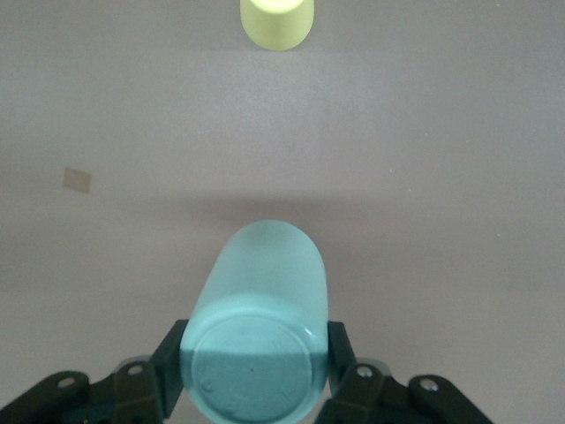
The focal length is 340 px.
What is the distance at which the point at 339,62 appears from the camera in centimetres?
36.1

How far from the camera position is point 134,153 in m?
0.377

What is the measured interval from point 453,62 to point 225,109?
0.817 ft

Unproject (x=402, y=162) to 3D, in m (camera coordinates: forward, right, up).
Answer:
(0.383, 0.132, 0.058)

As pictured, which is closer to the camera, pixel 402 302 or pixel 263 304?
pixel 263 304

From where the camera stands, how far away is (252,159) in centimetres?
38.0

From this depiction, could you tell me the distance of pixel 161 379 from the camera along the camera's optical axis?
11.8 cm

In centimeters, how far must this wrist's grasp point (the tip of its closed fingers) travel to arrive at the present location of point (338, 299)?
26.7

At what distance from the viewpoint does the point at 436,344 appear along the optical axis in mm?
431

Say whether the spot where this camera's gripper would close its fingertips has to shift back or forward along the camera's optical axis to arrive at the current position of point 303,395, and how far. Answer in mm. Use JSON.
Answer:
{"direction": "back", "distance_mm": 44}

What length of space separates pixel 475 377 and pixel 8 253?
599 mm

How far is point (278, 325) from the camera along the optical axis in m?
0.117

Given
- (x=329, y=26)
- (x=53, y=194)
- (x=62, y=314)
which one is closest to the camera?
(x=329, y=26)

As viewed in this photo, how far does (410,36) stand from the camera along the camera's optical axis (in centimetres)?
35.6

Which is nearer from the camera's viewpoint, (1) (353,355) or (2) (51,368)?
(1) (353,355)

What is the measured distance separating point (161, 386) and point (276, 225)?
106mm

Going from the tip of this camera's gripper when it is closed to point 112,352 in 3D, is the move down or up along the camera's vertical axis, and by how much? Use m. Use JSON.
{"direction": "down", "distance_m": 0.116}

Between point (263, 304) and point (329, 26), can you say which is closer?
point (263, 304)

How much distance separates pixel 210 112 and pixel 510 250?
0.385 metres

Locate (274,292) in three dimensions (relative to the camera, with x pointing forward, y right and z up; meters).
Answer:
(0.124, -0.004, -0.029)

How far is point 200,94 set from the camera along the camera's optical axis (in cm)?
36.5

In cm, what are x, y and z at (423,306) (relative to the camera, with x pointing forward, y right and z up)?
(41.9, 17.1, -11.4)

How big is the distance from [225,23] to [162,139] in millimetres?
138

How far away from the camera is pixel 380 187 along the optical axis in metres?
0.388

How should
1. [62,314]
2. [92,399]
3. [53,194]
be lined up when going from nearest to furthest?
[92,399] → [53,194] → [62,314]

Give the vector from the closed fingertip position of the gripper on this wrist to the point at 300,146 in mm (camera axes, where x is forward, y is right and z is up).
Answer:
(214, 28, 134)

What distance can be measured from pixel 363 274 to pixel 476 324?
162 millimetres
